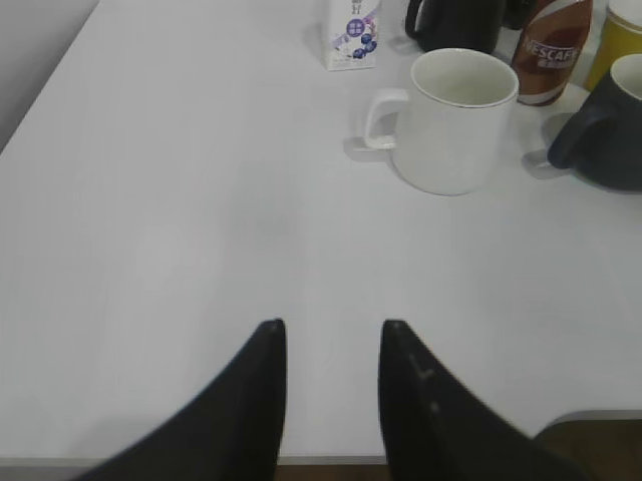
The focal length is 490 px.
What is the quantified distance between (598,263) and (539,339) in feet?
0.288

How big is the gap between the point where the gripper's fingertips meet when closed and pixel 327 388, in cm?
18.6

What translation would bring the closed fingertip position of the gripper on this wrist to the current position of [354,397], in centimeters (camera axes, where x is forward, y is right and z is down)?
(17.2, 1.7, 6.7)

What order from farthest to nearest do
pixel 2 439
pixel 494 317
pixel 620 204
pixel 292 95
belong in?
pixel 292 95 > pixel 620 204 > pixel 494 317 > pixel 2 439

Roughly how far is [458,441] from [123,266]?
325mm

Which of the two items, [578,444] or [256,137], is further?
[256,137]

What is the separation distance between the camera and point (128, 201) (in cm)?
39.5

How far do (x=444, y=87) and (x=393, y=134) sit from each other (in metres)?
0.056

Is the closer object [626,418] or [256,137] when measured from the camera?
[626,418]

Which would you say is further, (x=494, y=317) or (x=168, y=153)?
(x=168, y=153)

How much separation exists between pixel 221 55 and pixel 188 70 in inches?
1.74

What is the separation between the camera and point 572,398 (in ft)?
0.964

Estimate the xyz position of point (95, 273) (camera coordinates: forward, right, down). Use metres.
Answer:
(0.349, -0.158, 0.035)

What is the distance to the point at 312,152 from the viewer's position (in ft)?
1.445

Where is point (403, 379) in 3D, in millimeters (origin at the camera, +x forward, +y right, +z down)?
(90, 15, 29)

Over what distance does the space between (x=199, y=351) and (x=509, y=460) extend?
0.269m

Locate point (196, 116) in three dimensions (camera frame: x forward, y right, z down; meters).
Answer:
(0.472, -0.119, -0.102)

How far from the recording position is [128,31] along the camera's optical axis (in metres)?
0.579

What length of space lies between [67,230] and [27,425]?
147 mm

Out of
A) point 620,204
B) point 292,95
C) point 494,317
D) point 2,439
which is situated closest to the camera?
point 2,439

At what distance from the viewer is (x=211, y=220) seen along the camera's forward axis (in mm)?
384

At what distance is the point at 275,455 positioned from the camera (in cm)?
10.1

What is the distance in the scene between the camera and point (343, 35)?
50.3 centimetres

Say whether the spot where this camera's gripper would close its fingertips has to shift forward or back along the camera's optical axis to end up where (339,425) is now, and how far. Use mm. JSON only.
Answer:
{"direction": "forward", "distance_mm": 161}

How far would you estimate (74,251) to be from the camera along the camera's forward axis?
0.361 meters

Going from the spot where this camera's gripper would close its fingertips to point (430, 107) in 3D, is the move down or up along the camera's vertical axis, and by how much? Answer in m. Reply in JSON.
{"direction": "up", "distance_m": 0.120}

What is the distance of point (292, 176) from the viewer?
16.50 inches
